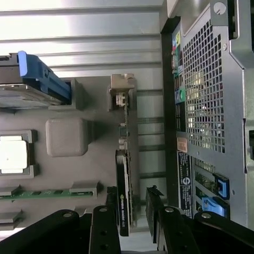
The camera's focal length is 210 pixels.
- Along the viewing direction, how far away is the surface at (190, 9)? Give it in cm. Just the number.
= 23.6
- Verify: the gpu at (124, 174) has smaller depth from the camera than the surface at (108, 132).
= yes
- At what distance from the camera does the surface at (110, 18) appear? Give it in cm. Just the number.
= 29.7
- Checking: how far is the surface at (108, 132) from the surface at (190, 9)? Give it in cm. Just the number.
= 18.1
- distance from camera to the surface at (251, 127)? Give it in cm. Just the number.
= 13.5
